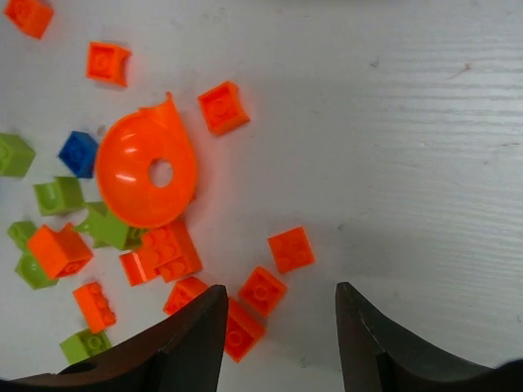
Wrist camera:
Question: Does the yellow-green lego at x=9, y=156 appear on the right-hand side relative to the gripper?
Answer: Nope.

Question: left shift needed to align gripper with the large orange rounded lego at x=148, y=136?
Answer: Yep.

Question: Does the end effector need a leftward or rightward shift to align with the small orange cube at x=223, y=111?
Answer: For the small orange cube at x=223, y=111, it's left.

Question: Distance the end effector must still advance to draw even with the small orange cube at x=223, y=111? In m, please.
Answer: Something like 0.06 m.

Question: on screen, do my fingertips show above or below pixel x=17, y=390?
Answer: The fingertips appear above pixel x=17, y=390 in the 2D image.

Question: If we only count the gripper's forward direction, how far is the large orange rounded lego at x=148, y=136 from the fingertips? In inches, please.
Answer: Looks like 2 in.

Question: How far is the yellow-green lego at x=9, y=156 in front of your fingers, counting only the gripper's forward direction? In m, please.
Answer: The yellow-green lego at x=9, y=156 is 0.07 m ahead.

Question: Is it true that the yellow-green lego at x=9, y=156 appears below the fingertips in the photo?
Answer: Nope.

